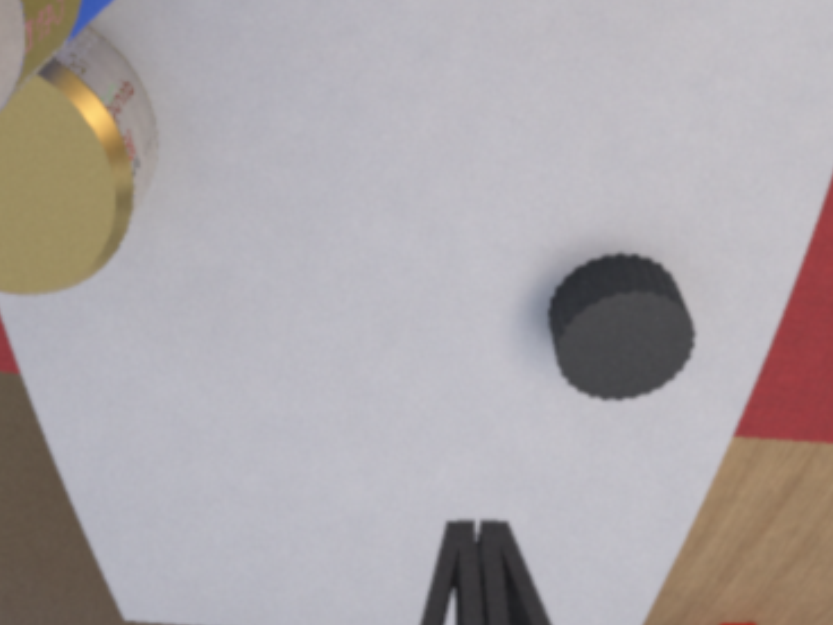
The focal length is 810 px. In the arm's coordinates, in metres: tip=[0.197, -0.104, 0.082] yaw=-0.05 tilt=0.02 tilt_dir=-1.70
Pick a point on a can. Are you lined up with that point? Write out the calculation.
Can: at (41, 177)
Where the gripper would land: (437, 62)
Gap right in the image ≈ -0.107 m
Gap up in the image ≈ -0.017 m
Image right, in the arm's axes = (cos(yaw), sin(yaw)) = (cos(-0.05), sin(-0.05)) = (0.999, -0.050)
Image up, in the arm's axes = (-sin(yaw), cos(yaw)) = (0.050, 0.999)
Move = gap right × image right + gap up × image up = -0.107 × (0.999, -0.050) + (-0.017) × (0.050, 0.999) = (-0.108, -0.012) m
Target = tip + move = (0.197, -0.104) + (-0.108, -0.012) = (0.089, -0.116) m
Length of the move = √((-0.108)² + (-0.012)²) = 0.109 m
Lined up (within 0.02 m)? 0.109 ≥ 0.02, so no
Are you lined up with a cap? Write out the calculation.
Cap: at (619, 327)
Where the gripper would land: (437, 62)
Gap right in the image ≈ 0.062 m
Gap up in the image ≈ -0.077 m
Image right, in the arm's axes = (cos(yaw), sin(yaw)) = (cos(-0.05), sin(-0.05)) = (0.999, -0.050)
Image up, in the arm's axes = (-sin(yaw), cos(yaw)) = (0.050, 0.999)
Move = gap right × image right + gap up × image up = 0.062 × (0.999, -0.050) + (-0.077) × (0.050, 0.999) = (0.058, -0.080) m
Target = tip + move = (0.197, -0.104) + (0.058, -0.080) = (0.255, -0.184) m
Length of the move = √(0.058² + (-0.080)²) = 0.099 m
Lined up (within 0.02 m)? 0.099 ≥ 0.02, so no
